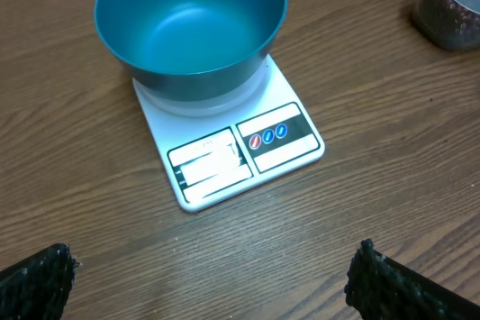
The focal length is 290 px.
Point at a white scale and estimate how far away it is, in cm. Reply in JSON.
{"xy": [238, 138], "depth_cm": 28.7}
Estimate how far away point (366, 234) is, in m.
0.264
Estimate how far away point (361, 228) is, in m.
0.267
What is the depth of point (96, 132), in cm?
32.1
